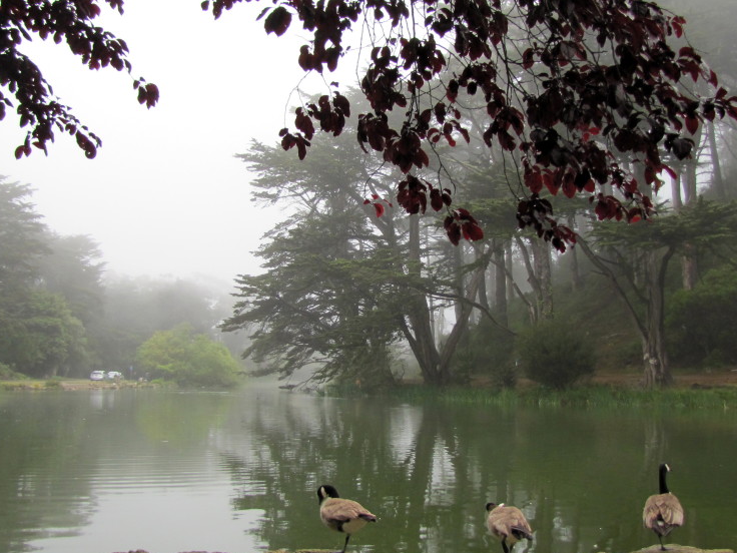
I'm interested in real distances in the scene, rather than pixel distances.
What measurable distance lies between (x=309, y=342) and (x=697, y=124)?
86.2 feet

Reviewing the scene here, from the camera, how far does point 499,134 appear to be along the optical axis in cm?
321

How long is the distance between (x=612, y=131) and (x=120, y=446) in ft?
39.9

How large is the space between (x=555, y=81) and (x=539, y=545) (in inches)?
174

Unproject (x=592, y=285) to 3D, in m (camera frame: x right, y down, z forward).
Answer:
(10.74, 0.41, 33.55)

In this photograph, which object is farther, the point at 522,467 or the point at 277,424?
the point at 277,424

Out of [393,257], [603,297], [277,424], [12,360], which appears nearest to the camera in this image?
[277,424]

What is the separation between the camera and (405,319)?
2911cm

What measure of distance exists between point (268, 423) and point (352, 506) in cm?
1396

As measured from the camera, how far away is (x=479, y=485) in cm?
864

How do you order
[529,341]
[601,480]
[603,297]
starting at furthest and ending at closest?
[603,297], [529,341], [601,480]

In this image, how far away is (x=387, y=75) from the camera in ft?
11.2

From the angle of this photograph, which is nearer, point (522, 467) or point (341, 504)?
point (341, 504)

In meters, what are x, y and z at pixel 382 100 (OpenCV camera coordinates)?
(0.07, -0.86, 3.47)

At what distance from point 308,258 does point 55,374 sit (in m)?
30.2

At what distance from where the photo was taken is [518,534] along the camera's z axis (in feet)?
15.7

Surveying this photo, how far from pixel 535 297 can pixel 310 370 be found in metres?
53.2

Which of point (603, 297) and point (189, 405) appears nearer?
point (189, 405)

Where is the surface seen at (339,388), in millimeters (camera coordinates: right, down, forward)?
(-1295, 5149, 32635)

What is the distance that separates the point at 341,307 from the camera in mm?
28986

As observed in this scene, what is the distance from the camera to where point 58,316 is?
47.3 metres

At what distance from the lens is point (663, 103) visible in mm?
2790

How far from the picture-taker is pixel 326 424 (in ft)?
59.5
